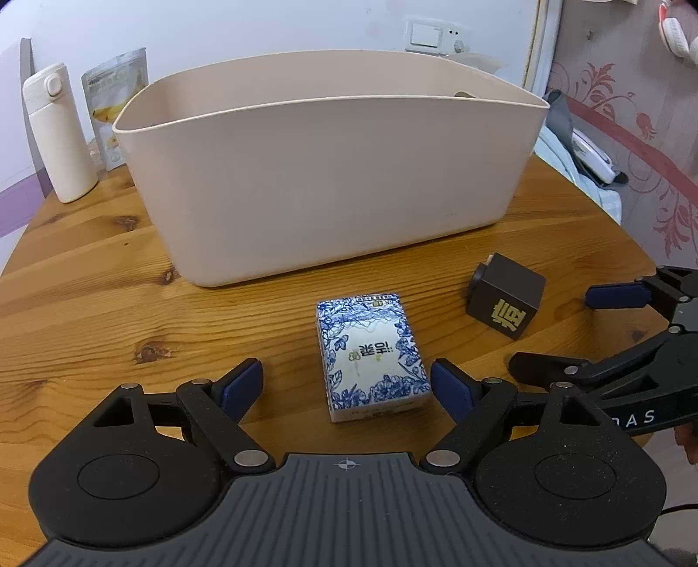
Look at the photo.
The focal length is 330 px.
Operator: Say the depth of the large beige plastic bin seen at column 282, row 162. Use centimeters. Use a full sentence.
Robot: Seen from the camera, the large beige plastic bin seen at column 282, row 162 lies at a depth of 14.2 centimeters.
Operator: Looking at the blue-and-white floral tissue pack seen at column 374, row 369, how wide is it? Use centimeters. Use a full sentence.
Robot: The width across the blue-and-white floral tissue pack seen at column 374, row 369 works out to 4.7 centimeters.
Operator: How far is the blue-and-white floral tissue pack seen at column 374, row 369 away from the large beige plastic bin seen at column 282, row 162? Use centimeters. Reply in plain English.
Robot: Straight-line distance, the blue-and-white floral tissue pack seen at column 374, row 369 to the large beige plastic bin seen at column 282, row 162: 10.5 centimeters.
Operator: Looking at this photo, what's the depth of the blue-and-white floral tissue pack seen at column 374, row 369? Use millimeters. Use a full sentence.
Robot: The blue-and-white floral tissue pack seen at column 374, row 369 has a depth from the camera of 149 millimeters.
